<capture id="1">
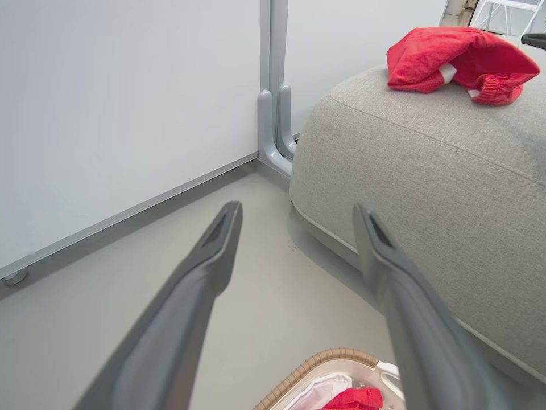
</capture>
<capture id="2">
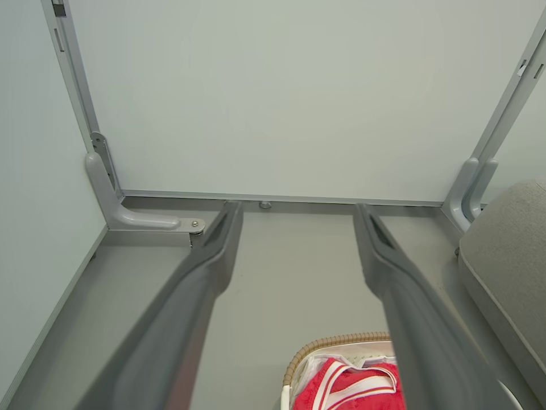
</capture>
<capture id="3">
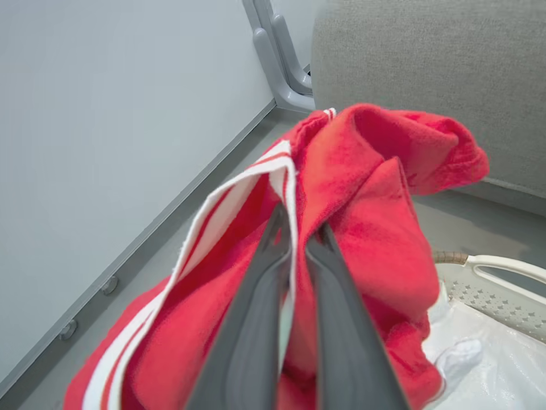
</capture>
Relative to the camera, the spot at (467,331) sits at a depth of 304 mm.
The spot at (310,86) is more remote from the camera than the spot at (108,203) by 195 mm.
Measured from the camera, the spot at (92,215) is 459 mm away.
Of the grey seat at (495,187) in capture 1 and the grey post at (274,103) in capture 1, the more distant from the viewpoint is the grey post.
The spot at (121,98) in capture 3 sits 430 mm from the camera.
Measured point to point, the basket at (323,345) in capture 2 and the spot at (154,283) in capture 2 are 396 mm apart.
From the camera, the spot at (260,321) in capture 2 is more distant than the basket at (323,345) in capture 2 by 178 mm.
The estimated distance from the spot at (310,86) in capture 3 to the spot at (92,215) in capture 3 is 535 mm.
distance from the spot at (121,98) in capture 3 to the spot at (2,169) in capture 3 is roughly 179 mm
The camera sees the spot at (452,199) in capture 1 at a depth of 310 mm.
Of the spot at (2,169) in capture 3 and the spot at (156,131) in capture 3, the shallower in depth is the spot at (2,169) in capture 3.
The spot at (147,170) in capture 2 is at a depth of 688 mm.
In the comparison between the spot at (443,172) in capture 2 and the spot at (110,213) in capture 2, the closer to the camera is the spot at (110,213) in capture 2.
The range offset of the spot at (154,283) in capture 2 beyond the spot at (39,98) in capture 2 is 217 mm.
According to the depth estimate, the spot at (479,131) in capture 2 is 673 mm from the camera.
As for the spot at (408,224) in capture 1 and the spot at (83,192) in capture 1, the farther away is the spot at (83,192) in capture 1.
